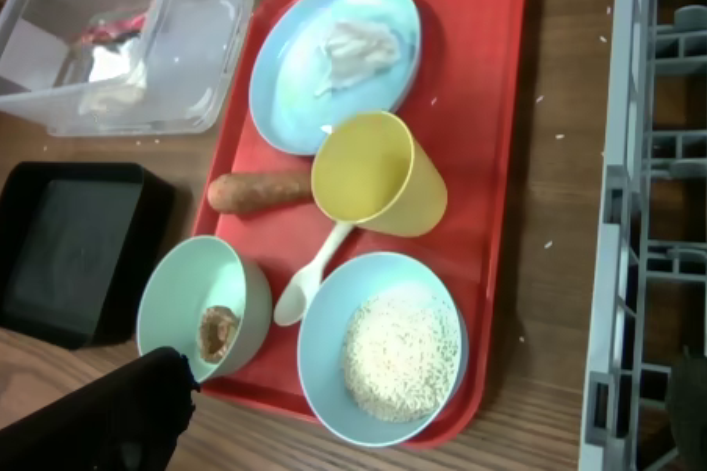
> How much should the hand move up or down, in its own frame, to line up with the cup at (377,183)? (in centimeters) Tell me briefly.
Move 8.1 centimeters down.
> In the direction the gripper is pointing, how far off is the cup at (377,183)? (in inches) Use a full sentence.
In the gripper's forward direction, the gap from the tips to the cup at (377,183) measures 10.6 inches.
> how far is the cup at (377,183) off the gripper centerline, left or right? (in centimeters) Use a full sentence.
The lateral shift required before the jaws line up with the cup at (377,183) is 3.8 centimeters to the left.
